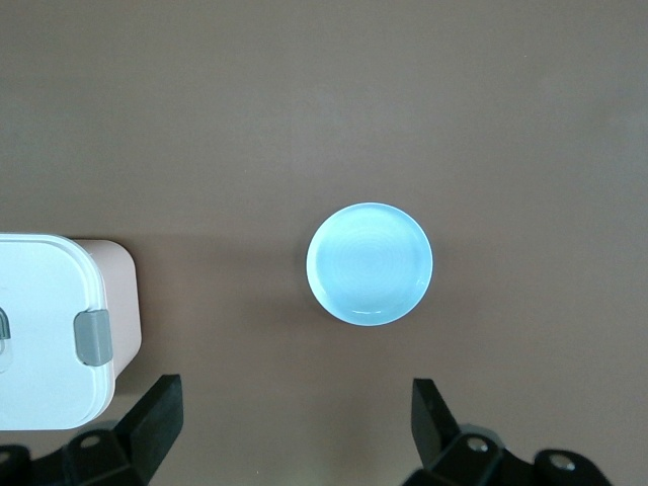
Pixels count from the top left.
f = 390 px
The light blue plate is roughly 0.184 m across.
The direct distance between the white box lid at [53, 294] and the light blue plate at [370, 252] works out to 0.405 m.
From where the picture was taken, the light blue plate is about 0.587 m away.
